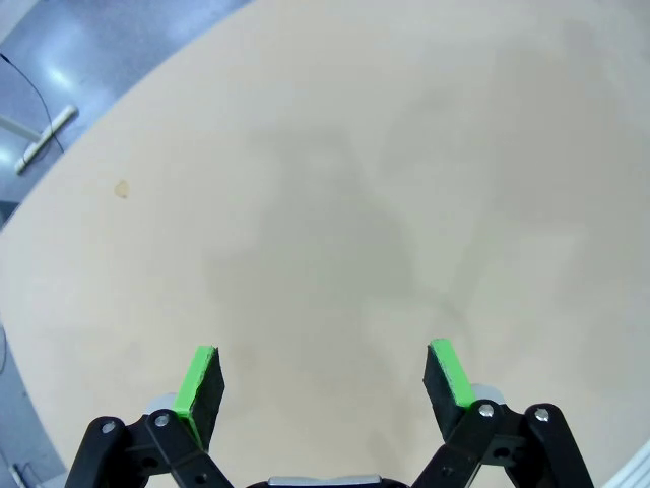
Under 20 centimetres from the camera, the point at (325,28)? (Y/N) N
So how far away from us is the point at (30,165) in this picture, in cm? 145.7 centimetres
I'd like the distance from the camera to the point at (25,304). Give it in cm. 32.4 centimetres
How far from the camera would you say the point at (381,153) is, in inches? 11.2 inches
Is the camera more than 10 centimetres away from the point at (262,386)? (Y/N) Y
